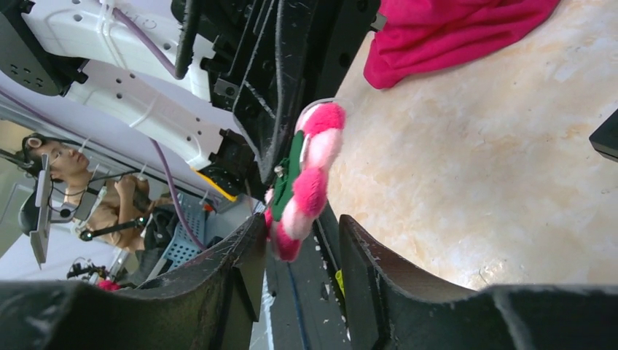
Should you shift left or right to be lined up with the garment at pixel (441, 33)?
right

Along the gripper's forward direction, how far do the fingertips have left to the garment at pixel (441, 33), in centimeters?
about 26.4cm

